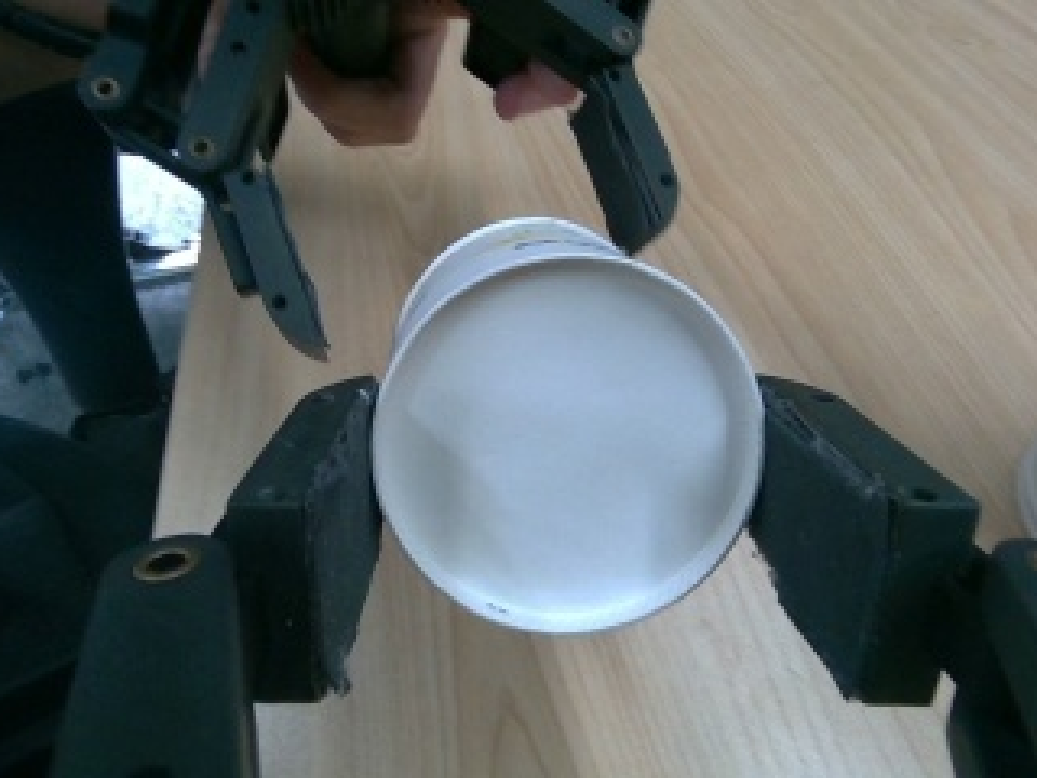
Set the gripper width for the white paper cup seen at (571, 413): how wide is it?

1.9 inches

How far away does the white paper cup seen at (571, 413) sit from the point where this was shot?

3.4 inches

